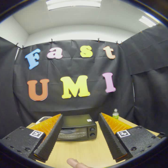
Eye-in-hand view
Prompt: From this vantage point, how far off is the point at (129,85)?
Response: 1070 mm

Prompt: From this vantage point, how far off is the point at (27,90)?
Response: 817 mm

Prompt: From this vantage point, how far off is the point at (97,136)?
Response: 456 mm

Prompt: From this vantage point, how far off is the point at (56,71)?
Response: 998 mm

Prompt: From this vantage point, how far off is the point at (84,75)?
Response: 1051 mm

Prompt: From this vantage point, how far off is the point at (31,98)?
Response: 800 mm

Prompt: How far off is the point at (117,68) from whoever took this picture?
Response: 1145 mm

